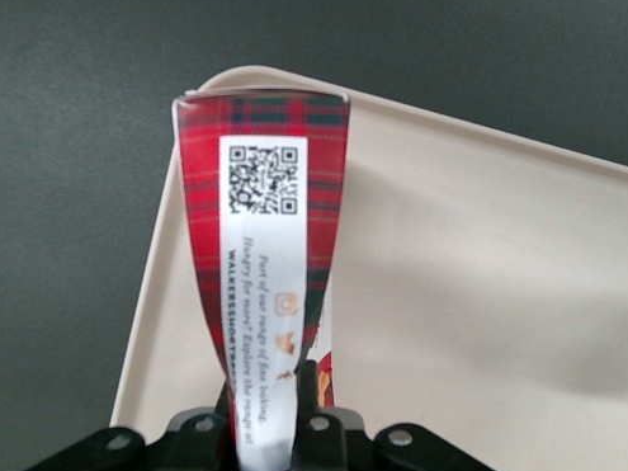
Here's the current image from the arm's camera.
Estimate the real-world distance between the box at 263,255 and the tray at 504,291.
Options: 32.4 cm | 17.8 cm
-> 17.8 cm
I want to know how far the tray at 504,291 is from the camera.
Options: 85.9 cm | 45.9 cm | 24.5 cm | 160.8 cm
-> 24.5 cm
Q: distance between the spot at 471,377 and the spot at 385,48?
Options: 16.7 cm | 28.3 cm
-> 16.7 cm
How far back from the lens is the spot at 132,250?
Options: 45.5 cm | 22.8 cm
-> 22.8 cm
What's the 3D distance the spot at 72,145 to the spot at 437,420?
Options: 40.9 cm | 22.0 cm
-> 22.0 cm
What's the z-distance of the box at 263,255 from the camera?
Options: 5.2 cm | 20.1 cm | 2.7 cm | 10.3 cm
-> 10.3 cm
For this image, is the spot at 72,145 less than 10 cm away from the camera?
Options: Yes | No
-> No
